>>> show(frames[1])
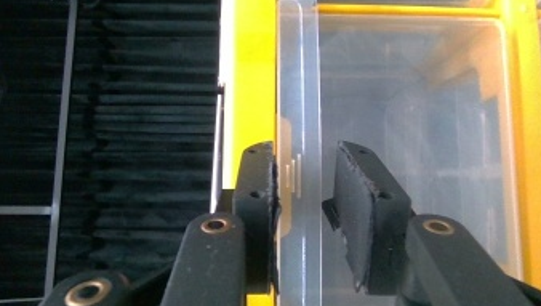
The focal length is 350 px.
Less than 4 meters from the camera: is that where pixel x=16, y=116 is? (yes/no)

yes

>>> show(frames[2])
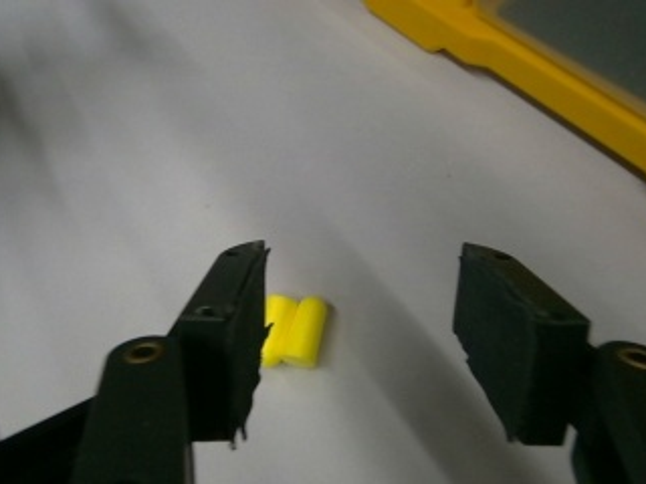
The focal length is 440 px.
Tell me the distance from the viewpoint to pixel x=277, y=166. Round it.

about 0.2 meters

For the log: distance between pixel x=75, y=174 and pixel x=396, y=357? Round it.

about 0.2 meters

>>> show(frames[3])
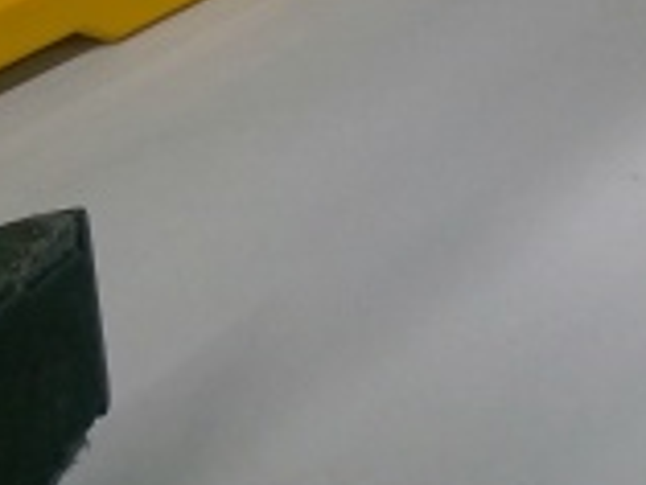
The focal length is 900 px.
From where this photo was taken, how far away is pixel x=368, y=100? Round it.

about 0.2 meters

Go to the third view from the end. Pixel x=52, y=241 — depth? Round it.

about 1.9 meters

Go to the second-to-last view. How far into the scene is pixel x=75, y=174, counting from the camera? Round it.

about 0.2 meters

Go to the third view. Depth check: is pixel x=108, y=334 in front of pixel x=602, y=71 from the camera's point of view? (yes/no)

yes

